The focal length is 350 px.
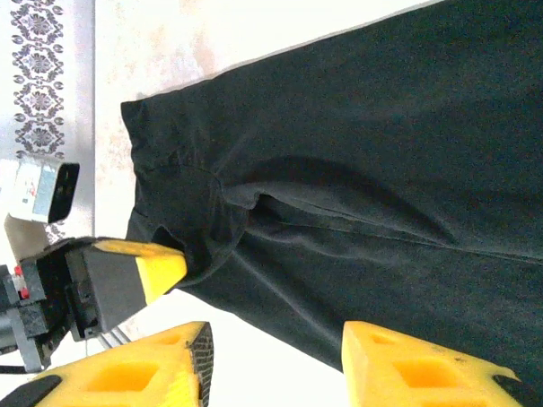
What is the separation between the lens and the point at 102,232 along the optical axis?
60.2cm

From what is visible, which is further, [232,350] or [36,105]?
[36,105]

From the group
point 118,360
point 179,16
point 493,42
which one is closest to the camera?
point 118,360

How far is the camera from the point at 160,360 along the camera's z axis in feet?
0.229

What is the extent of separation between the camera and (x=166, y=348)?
75 mm

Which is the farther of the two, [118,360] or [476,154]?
[476,154]

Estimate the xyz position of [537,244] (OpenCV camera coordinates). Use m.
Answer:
(0.127, 0.020, 0.166)

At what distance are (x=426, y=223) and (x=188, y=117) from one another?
0.262m

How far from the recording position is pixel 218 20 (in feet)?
1.115

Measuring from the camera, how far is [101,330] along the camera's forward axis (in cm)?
24.0

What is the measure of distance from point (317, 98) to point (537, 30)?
0.431ft

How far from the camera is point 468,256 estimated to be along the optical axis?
7.47 inches

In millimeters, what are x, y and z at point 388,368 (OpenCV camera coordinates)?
(22, 31, 66)

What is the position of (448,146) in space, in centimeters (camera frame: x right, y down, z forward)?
(9.8, -3.2, 19.5)

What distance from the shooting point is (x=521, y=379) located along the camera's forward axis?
0.569 feet

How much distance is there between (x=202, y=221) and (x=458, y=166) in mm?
232

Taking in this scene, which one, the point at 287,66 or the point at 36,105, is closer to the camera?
the point at 287,66

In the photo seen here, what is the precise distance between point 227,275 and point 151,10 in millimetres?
342

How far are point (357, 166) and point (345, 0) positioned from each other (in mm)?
113

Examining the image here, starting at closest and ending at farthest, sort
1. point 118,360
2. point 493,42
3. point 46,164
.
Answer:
point 118,360, point 493,42, point 46,164

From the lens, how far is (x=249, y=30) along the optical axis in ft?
1.015

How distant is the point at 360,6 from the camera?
23.1cm

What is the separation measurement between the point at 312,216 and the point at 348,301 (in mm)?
66
